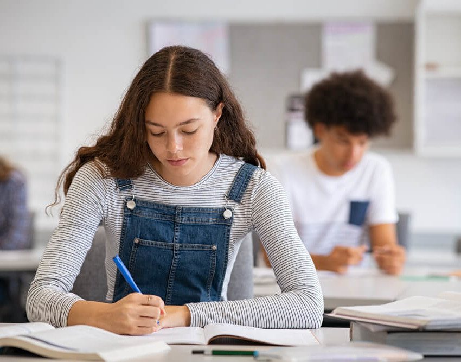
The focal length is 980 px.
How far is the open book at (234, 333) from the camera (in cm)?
184.9
